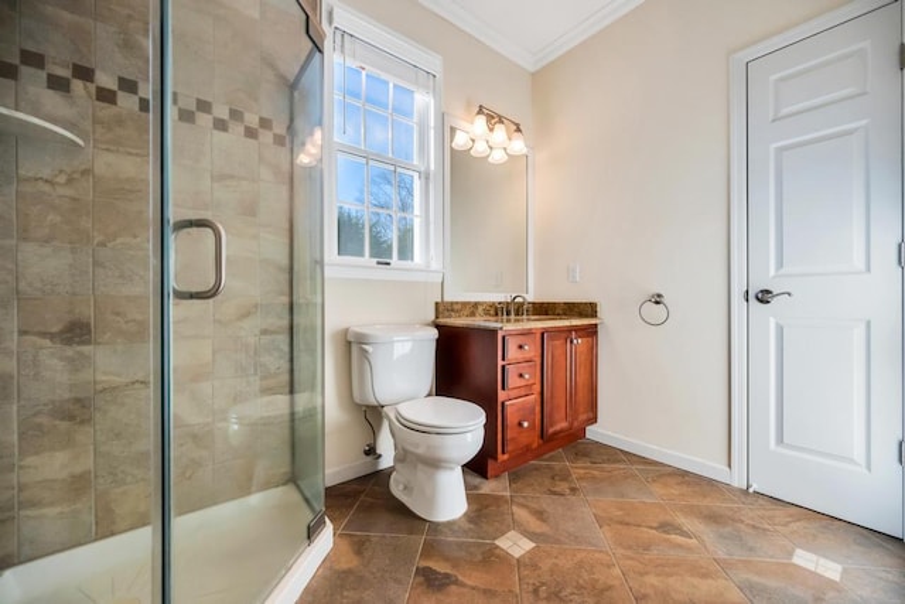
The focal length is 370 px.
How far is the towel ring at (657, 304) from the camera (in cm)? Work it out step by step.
Edge pixels: (655, 292), (655, 327)
Real size ≈ 19.4 cm
Size in pixels = 327 − 292 = 35 px
Depth = focal length × real size ÷ size in pixels = 370 × 19.4 ÷ 35 = 205.1 cm
